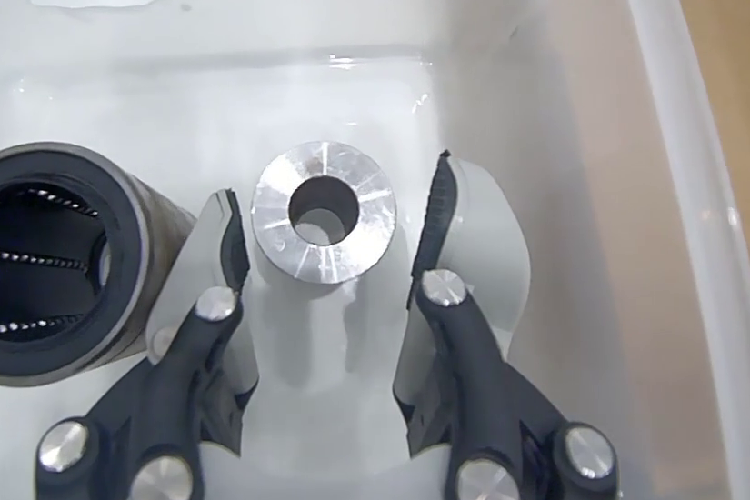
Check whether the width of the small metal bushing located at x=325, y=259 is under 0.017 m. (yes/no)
No.
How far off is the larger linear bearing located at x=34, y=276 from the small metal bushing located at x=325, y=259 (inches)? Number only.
3.0
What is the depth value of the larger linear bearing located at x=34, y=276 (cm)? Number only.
11.3
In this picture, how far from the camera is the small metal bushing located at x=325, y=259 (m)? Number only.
0.112
